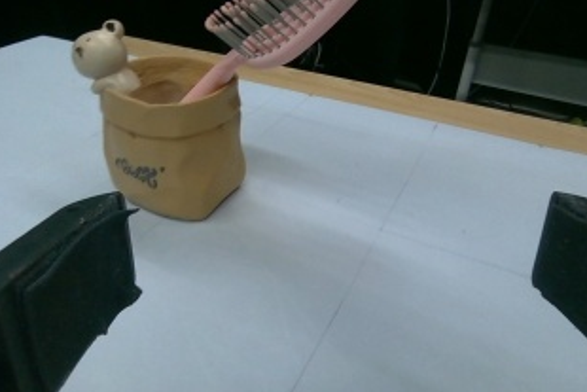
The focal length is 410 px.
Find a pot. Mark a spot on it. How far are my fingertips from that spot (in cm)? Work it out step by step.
Where the fingertips would meet: at (331, 218), depth: about 11.2 cm
Pot: at (173, 148), depth: about 21.7 cm
Ahead = object depth - fingertip depth = 21.7 - 11.2 = 10.5 cm
Right of the fingertips: about -7.5 cm
Down from the fingertips: about -3.1 cm
Straight-line distance = sqrt(ahead^2 + right^2 + down^2) = sqrt(10.5^2 + (-7.5)^2 + (-3.1)^2) = 13.3 cm
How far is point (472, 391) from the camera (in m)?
0.166
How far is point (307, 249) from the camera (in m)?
0.230
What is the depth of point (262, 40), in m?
0.185
